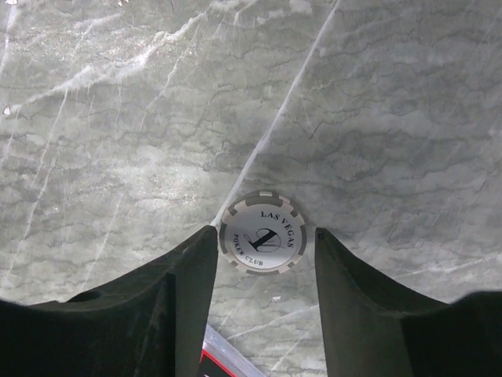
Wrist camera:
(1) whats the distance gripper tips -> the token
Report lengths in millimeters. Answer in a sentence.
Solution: It measures 2mm.
